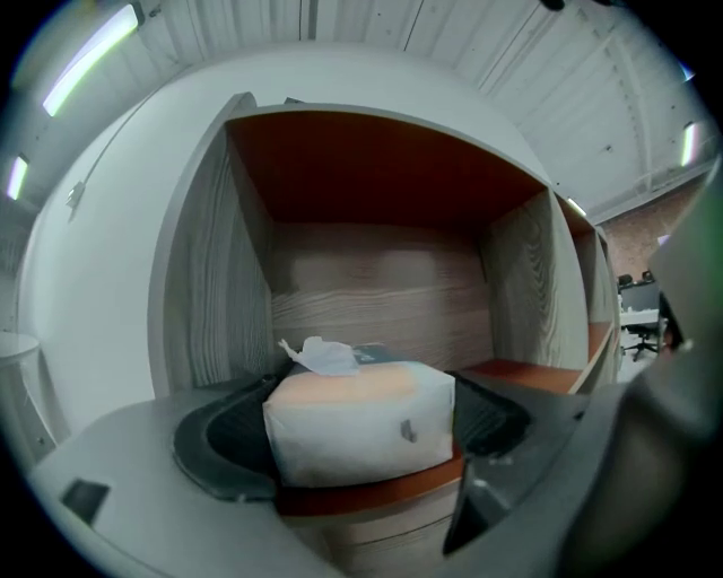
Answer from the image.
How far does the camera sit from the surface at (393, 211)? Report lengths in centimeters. 18.9 centimeters
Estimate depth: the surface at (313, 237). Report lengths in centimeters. 18.9 centimeters
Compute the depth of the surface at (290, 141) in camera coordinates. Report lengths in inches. 3.5 inches
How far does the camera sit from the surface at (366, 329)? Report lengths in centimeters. 18.6 centimeters
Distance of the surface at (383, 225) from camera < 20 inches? Yes
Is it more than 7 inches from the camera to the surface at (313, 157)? No
